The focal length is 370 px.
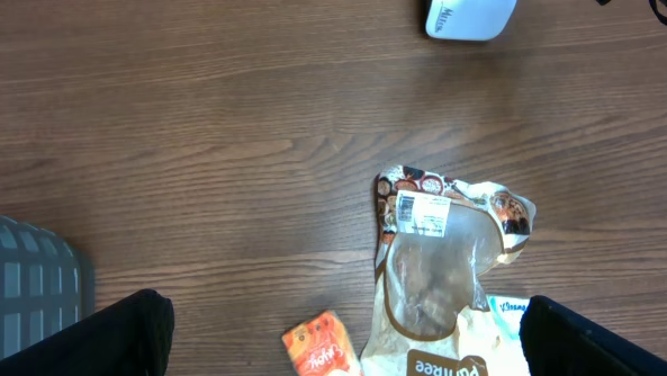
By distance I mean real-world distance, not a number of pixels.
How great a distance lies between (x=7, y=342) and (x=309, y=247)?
0.753ft

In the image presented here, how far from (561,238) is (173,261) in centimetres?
39.8

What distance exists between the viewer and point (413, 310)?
0.356 meters

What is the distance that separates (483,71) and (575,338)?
1.317ft

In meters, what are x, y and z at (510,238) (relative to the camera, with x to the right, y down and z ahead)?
(0.150, 0.043, 0.306)

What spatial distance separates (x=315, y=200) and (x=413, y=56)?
204mm

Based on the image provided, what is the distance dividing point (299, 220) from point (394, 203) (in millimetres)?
99

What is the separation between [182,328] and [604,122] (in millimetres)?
501

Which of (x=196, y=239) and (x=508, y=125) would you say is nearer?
(x=196, y=239)

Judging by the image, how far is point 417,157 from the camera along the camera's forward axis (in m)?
0.393

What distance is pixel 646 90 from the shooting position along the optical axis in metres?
0.413

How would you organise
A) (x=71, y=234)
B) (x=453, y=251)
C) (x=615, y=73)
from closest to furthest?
(x=453, y=251)
(x=71, y=234)
(x=615, y=73)

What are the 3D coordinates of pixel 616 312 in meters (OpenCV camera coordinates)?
(0.284, 0.125, 0.356)

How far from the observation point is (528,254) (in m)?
0.369

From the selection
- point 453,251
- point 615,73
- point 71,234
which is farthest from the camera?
point 615,73

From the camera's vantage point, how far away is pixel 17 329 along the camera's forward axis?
0.240 meters

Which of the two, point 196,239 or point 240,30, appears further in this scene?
point 240,30

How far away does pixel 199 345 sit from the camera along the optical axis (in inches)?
13.77

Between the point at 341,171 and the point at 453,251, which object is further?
the point at 341,171

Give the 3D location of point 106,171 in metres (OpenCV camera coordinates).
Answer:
(-0.240, -0.017, 0.389)

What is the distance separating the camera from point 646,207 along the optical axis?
380 mm

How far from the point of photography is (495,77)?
1.364ft

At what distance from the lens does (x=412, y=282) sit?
0.363 metres
